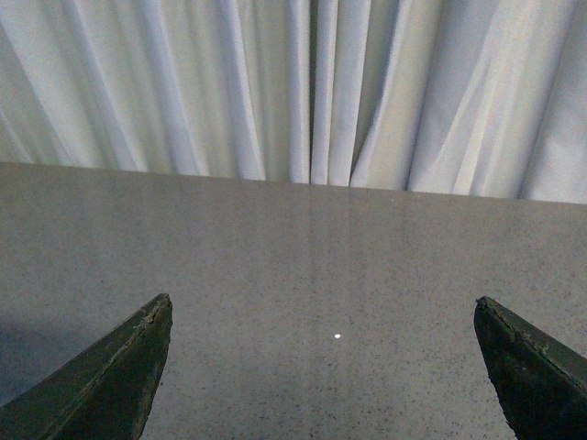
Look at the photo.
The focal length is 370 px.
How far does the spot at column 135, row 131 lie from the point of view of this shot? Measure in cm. 72.1
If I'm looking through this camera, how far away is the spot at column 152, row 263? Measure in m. 0.496
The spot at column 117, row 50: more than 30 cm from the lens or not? yes
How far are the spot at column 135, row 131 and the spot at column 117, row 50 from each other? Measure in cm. 14.7
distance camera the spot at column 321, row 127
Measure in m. 0.596
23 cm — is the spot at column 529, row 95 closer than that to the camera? no
